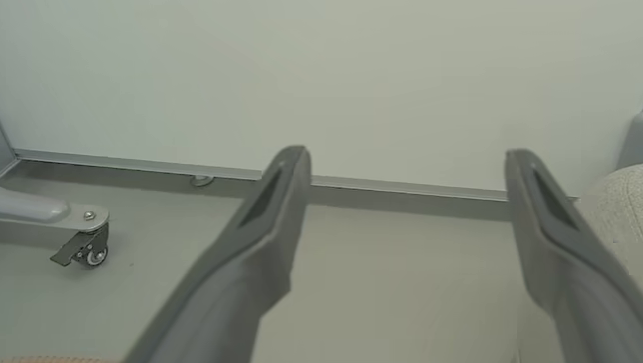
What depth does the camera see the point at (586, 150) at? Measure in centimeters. Approx. 63.8 cm
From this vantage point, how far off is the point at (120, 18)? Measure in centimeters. Approx. 65.9 cm
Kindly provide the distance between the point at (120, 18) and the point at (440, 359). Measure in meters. Approx. 0.593 m
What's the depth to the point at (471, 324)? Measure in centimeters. Approx. 63.6 cm
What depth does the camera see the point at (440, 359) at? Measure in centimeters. Approx. 60.5 cm
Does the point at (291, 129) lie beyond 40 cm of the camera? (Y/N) Y
